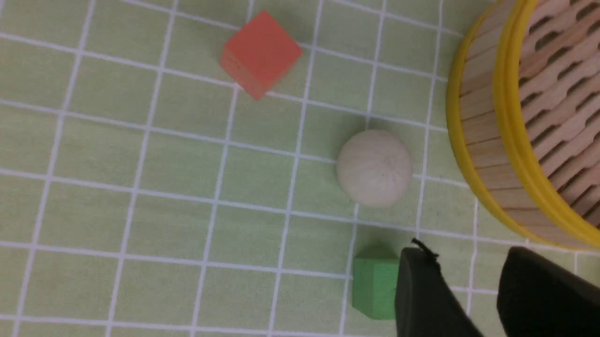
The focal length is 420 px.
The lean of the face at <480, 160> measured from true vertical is 2°.
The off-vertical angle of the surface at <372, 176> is 64°.
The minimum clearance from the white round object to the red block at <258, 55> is 6.0 cm.
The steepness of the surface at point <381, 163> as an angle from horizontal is 16°.
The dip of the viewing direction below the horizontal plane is 73°.
